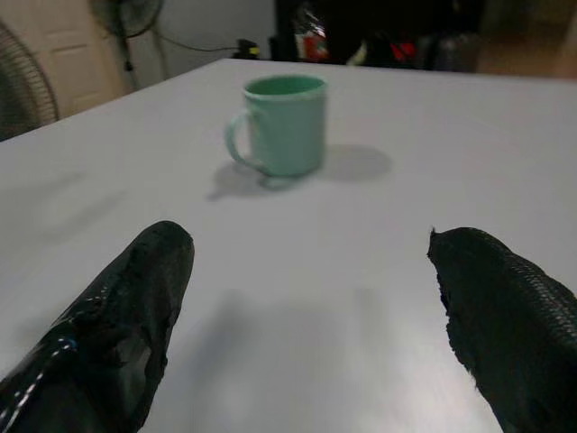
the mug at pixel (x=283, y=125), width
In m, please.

It measures about 0.089 m.

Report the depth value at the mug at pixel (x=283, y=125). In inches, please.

Somewhere near 12.1 in.

